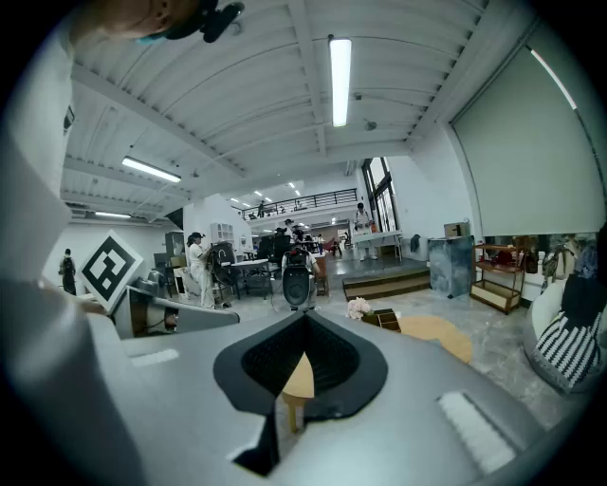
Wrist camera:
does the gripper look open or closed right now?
it looks open
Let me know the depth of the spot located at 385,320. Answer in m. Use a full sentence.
From the lens, the spot located at 385,320 is about 0.66m away.
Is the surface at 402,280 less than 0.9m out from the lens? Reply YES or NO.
NO
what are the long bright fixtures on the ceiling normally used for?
lighting up the room
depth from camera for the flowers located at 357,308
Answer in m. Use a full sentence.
From where the picture was taken, the flowers located at 357,308 are about 0.68m away.
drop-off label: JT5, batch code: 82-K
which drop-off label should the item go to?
it should go to JT5.
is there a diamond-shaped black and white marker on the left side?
yes, there is
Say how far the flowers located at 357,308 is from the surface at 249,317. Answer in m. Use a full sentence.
The 3D distance between the flowers located at 357,308 and the surface at 249,317 comes to 1.87m.
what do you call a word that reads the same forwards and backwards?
it's called a palindrome.
